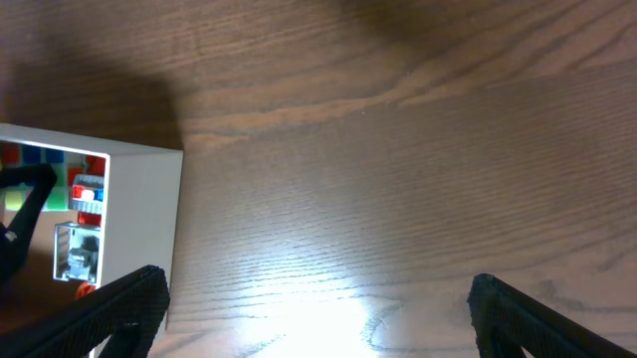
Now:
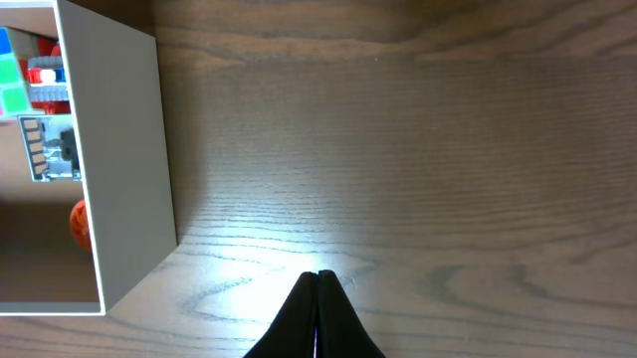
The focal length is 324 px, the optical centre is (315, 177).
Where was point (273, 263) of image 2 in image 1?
[303, 315]
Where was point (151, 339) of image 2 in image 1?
out of view
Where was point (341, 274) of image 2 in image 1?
[371, 317]
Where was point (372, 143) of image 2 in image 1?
[375, 187]
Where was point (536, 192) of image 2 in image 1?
[544, 205]
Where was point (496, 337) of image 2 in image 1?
out of view
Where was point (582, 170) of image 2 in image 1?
[584, 177]
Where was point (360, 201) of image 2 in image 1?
[375, 242]
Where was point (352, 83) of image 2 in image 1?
[346, 136]
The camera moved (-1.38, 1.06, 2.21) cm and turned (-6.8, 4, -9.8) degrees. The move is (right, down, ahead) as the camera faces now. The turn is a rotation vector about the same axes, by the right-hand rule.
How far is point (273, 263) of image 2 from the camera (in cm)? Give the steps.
In image 1: (303, 315)
Lens distortion: small
Corrected for the turn = (303, 315) rotated by (6.8, -4, 9.8) degrees = (262, 267)
Shift in x = 262 - 273 = -11 px
Pixels from centre = 262 - 315 = -53 px
Depth = (focal length * move right - pixels from centre * move ahead) / shift = (324 * (-1.38) - (-53) * 2.21) / (-11) = (-447.12 - (-117.13)) / (-11) = -329.99 / (-11) = 30.0 cm
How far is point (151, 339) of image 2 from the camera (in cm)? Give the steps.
In image 1: out of view, so can't triangulate
Depth ~ 32.3 cm
